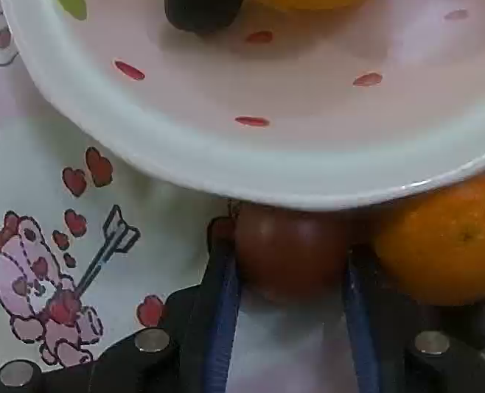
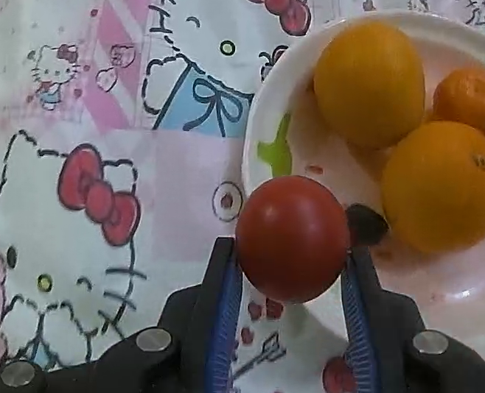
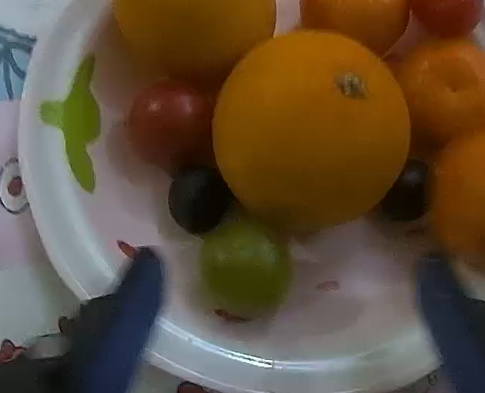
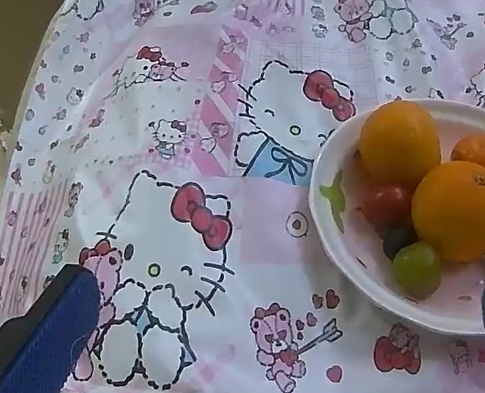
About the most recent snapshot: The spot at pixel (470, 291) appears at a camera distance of 10.0 inches.
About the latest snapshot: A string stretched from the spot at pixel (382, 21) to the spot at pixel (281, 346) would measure 12.9 inches.
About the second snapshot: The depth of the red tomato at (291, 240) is 4.1 inches.
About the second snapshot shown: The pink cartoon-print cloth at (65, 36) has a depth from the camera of 8.5 inches.
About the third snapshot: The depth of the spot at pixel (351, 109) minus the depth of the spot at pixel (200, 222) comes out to -1.1 inches.
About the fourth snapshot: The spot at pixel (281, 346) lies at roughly 9.4 inches from the camera.
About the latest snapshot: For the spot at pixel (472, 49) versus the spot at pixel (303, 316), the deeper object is the spot at pixel (472, 49).
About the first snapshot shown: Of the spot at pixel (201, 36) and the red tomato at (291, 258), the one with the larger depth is the spot at pixel (201, 36).
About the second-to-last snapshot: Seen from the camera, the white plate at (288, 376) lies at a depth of 5.1 inches.
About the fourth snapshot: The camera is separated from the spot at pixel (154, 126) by 12.6 inches.
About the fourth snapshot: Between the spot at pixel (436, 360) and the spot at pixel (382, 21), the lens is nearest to the spot at pixel (436, 360).
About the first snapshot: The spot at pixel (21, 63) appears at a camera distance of 4.9 inches.
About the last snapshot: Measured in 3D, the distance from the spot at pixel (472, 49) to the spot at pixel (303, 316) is 12.5 inches.
